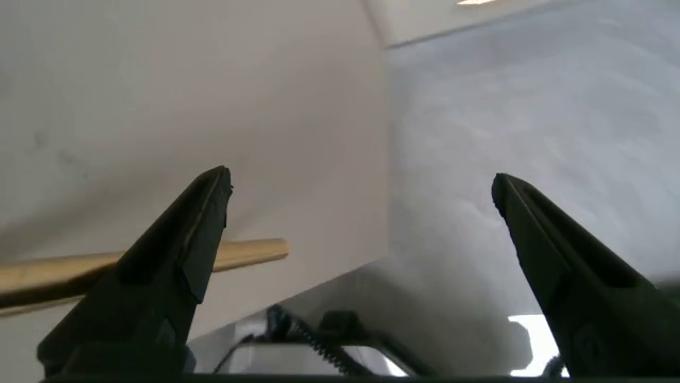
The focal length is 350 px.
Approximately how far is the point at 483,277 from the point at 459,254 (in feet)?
0.194

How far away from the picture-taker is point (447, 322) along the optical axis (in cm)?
67.0

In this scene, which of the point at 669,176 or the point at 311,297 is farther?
the point at 311,297

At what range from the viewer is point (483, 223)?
26.25 inches

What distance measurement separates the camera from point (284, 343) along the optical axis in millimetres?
527

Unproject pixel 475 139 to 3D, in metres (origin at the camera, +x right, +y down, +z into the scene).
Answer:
(0.273, -0.103, 0.694)

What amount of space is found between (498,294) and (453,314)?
3.68 inches

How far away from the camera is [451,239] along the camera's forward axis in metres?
0.685

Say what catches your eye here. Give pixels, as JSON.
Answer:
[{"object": "handle", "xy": [255, 252]}]

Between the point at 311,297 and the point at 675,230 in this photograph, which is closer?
the point at 675,230

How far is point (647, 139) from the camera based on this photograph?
0.598 m

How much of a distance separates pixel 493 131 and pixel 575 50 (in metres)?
0.212

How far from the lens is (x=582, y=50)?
0.653 m

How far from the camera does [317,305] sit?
30.62 inches

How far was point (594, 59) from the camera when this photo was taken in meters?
0.645

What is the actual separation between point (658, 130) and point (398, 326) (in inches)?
23.03

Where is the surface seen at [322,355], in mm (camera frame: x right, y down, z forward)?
(-24, 233, 489)
